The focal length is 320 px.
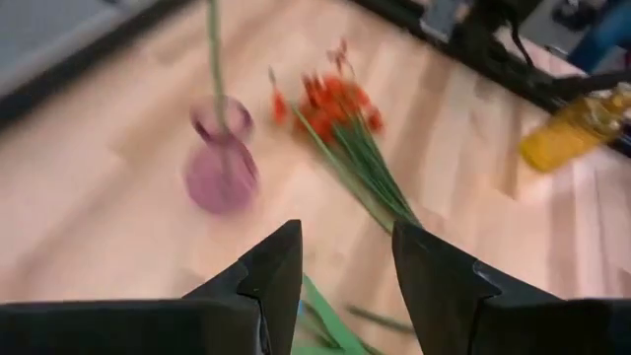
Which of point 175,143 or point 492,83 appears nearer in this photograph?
point 175,143

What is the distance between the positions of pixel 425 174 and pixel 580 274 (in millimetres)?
217

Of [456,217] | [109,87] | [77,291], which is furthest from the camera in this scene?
[456,217]

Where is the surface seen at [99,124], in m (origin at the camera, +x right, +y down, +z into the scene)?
(-0.208, -0.053, 0.299)

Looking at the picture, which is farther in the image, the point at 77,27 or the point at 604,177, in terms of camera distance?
the point at 604,177

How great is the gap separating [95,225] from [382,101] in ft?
1.13

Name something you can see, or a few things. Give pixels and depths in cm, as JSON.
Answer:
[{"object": "pink vase", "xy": [221, 169], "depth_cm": 23.4}]

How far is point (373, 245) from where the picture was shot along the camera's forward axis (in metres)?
0.32

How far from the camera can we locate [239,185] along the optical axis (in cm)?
25.8

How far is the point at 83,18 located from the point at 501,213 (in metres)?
0.53

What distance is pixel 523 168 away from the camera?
1.428ft

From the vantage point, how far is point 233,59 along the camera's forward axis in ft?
1.26

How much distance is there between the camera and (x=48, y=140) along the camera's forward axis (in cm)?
27.9

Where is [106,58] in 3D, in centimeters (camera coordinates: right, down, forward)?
(-22.4, -12.9, 33.5)

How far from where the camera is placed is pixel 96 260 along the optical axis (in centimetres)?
24.6

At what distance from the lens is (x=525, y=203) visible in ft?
1.33

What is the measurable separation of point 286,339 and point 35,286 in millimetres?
249

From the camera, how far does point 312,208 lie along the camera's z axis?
0.32 metres
